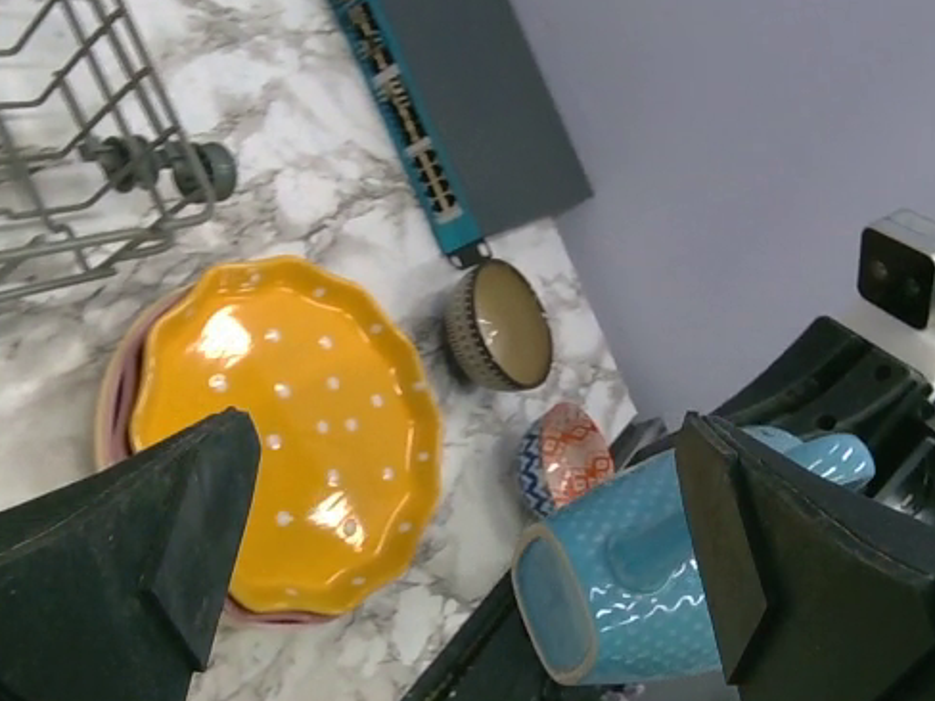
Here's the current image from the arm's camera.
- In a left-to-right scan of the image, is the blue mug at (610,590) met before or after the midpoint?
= after
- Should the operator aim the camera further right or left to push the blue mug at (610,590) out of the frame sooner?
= left
